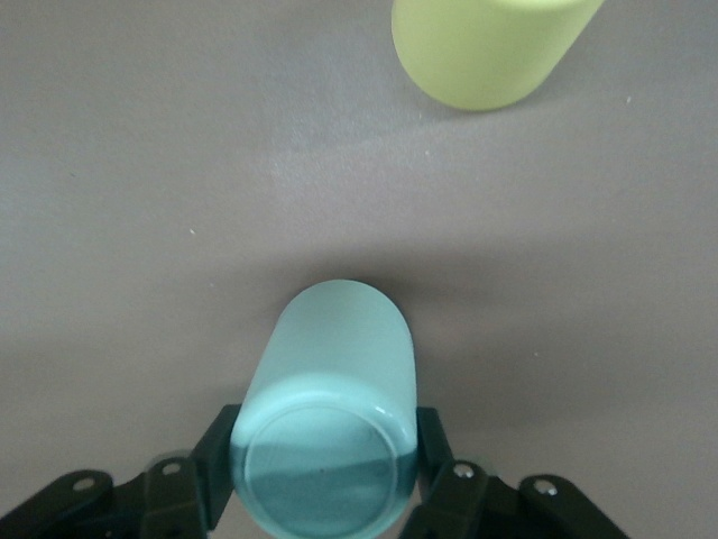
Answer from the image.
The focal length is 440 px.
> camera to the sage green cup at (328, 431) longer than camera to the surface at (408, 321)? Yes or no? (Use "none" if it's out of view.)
no
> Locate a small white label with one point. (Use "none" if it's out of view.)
none
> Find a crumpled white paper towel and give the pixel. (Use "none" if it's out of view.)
none
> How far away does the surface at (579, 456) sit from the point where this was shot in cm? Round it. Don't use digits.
twenty-one centimetres
